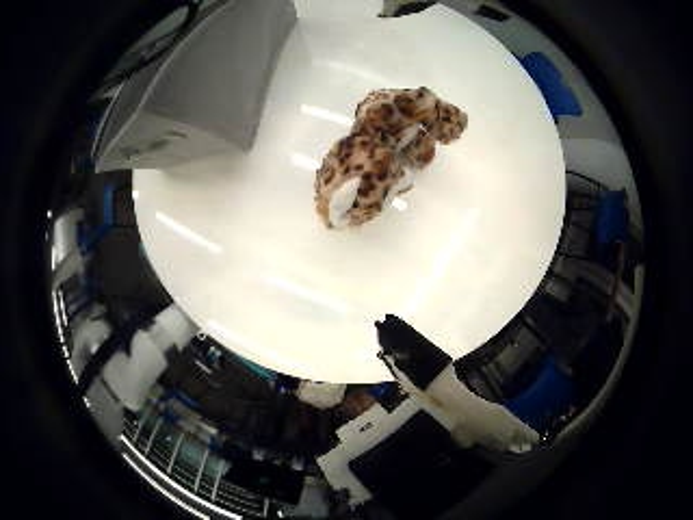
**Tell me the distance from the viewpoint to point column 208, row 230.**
The range from the camera to point column 208, row 230 is 8.3 in.

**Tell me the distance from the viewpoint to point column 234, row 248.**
The range from the camera to point column 234, row 248 is 8.6 in.

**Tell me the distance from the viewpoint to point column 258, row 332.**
The range from the camera to point column 258, row 332 is 10.3 in.

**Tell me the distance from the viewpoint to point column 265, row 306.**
The range from the camera to point column 265, row 306 is 9.6 in.

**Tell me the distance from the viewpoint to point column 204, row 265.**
The range from the camera to point column 204, row 265 is 9.0 in.

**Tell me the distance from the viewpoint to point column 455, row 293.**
The range from the camera to point column 455, row 293 is 9.1 in.

